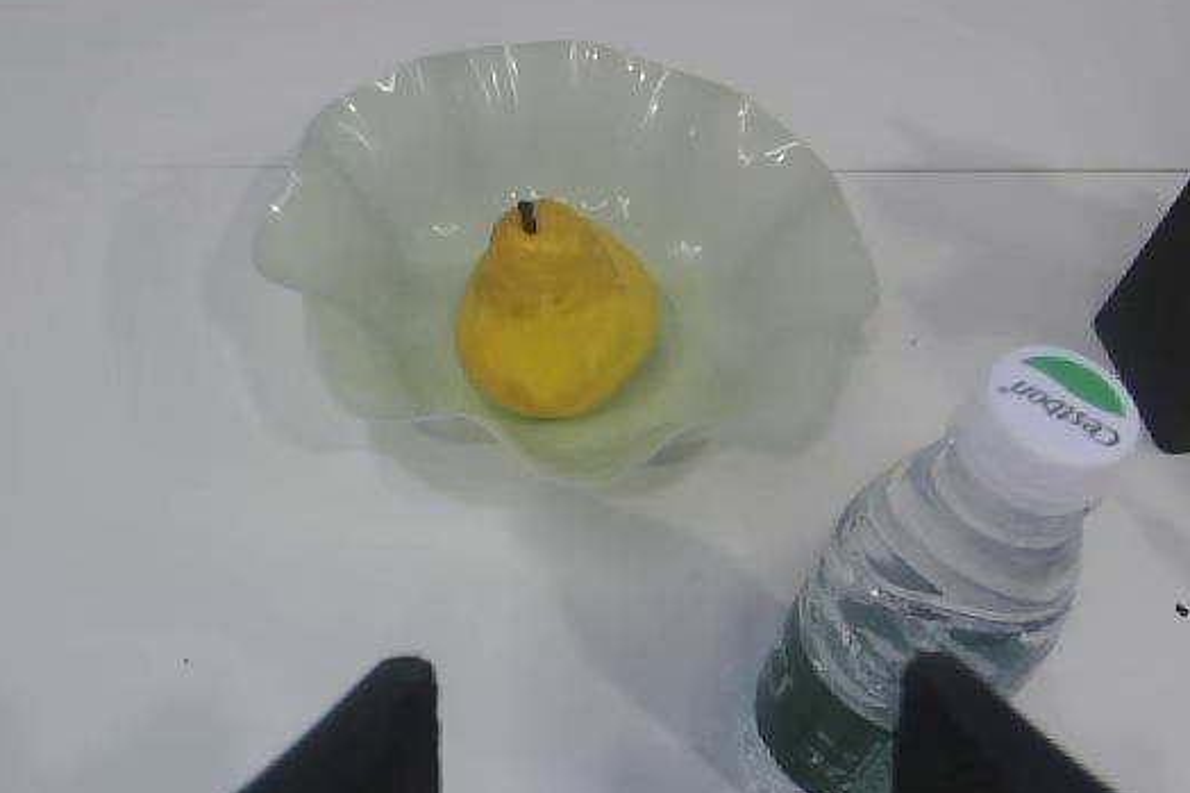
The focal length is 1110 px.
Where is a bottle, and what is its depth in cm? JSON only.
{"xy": [952, 557], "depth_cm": 24.0}
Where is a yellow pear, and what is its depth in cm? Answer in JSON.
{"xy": [559, 307], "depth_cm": 36.7}
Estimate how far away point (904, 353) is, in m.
0.465
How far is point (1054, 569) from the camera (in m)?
0.242
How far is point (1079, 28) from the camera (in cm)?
63.2
